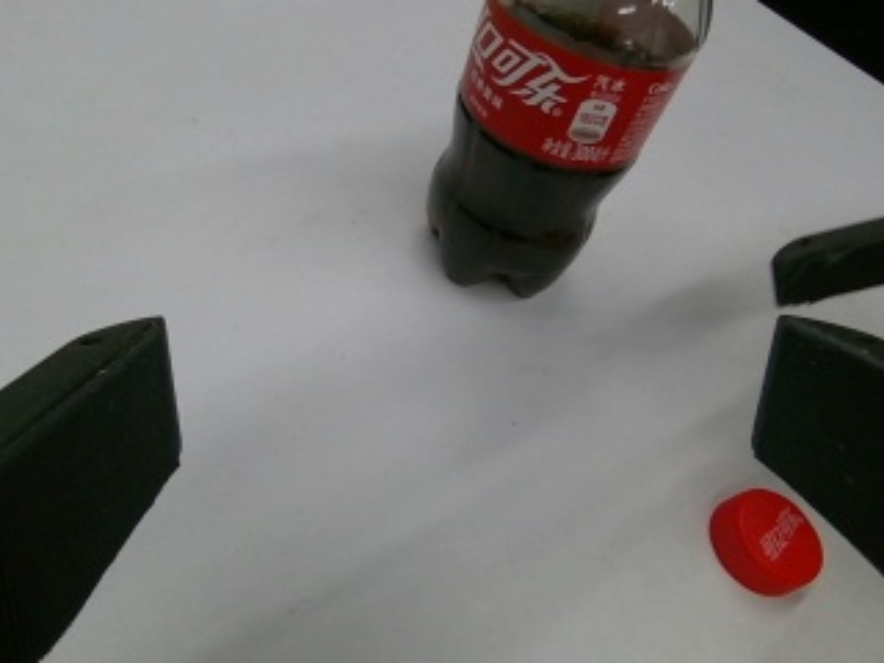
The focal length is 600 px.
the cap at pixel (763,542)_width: 1.2 inches
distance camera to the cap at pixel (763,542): 7.0 inches
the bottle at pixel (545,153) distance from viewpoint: 6.8 inches
